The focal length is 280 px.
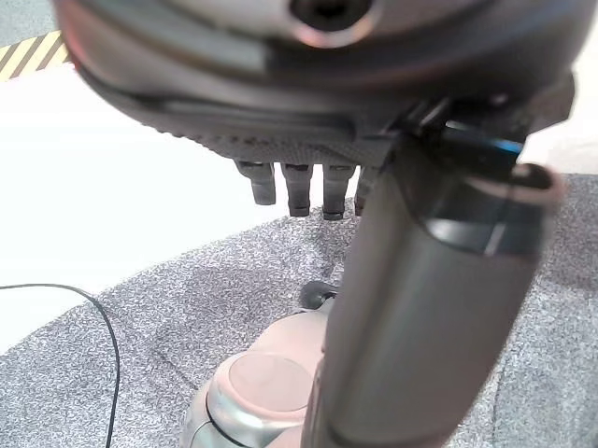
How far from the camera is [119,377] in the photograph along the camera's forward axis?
0.497 m

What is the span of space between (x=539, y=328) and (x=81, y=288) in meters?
0.816

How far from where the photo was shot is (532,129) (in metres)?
0.062

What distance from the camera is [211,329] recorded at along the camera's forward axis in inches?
19.77

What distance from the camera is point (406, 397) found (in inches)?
2.65

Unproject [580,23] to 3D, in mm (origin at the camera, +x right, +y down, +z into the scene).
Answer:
(44, -34, 44)

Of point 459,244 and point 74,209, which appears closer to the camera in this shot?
point 459,244

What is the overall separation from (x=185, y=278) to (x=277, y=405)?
0.386 meters

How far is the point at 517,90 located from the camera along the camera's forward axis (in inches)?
2.05

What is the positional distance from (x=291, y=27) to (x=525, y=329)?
62.2cm

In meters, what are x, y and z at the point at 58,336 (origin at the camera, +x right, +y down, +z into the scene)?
(-0.451, 0.179, 0.503)

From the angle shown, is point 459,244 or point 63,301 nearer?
point 459,244

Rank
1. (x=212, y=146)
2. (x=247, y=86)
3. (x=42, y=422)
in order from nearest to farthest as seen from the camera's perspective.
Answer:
(x=247, y=86)
(x=212, y=146)
(x=42, y=422)

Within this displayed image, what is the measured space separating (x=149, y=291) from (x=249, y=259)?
0.188 metres

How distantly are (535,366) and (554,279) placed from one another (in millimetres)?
156

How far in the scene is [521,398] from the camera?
0.488 metres

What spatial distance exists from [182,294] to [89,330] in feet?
0.578

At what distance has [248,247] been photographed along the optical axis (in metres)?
0.512

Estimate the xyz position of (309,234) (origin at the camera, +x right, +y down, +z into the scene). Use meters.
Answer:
(-0.003, -0.002, 0.513)

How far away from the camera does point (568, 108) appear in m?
0.068

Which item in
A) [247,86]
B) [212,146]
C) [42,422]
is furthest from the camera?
[42,422]

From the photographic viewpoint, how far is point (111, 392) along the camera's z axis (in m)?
0.495
